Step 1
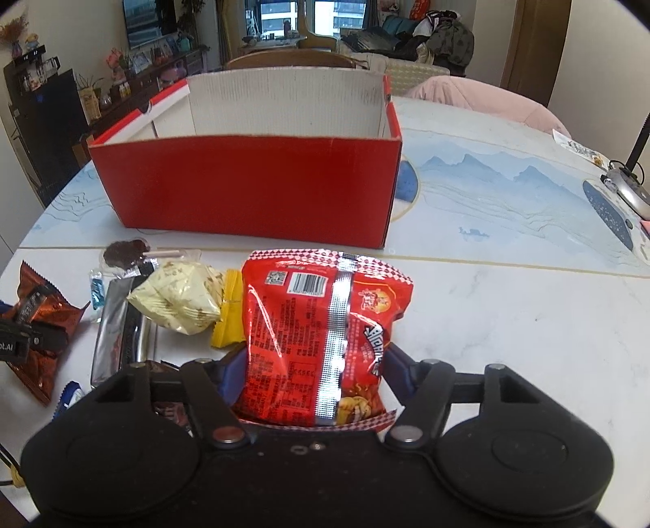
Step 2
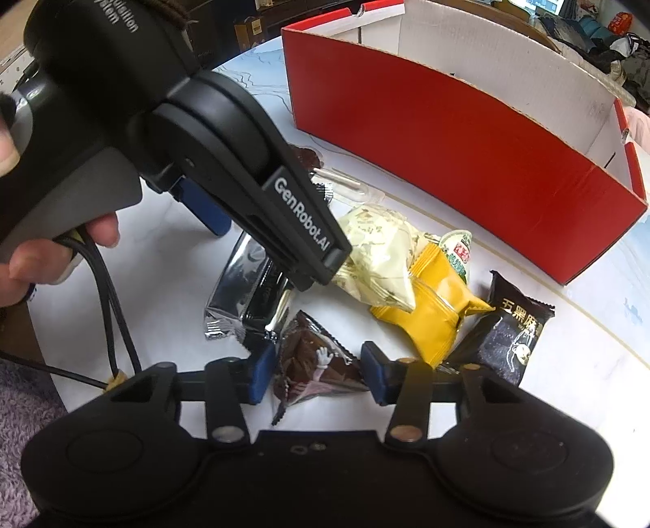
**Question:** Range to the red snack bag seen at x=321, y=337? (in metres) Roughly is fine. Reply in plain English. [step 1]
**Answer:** Roughly 0.13 m from the viewpoint.

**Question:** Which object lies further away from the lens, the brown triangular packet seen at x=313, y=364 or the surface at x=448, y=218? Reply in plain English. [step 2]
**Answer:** The surface at x=448, y=218 is the farther one.

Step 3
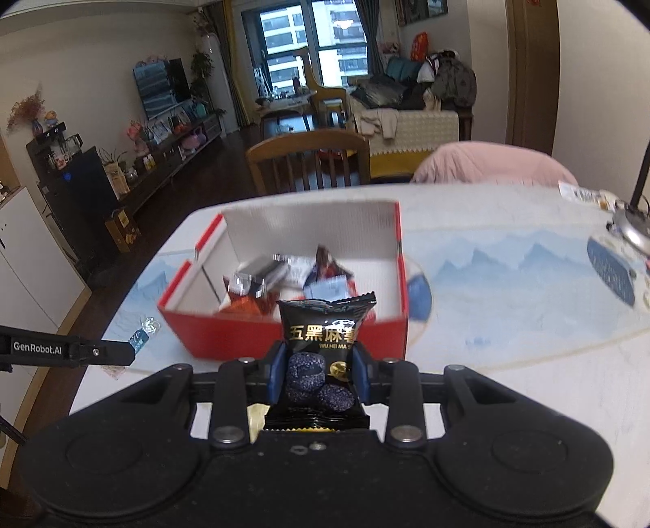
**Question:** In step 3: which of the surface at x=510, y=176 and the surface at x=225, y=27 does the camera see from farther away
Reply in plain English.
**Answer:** Probably the surface at x=225, y=27.

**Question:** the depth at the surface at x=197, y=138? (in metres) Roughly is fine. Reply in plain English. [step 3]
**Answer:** Its depth is about 3.46 m.

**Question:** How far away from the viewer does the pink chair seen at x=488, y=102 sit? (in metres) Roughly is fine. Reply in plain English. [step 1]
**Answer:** Around 0.63 m.

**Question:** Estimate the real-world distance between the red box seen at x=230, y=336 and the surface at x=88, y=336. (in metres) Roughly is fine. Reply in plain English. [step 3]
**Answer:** About 1.83 m.

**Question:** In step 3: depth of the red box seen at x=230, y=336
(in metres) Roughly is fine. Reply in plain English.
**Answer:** Approximately 0.32 m.

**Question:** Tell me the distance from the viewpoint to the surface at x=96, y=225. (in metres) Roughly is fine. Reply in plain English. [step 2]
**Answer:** Close to 0.10 m.

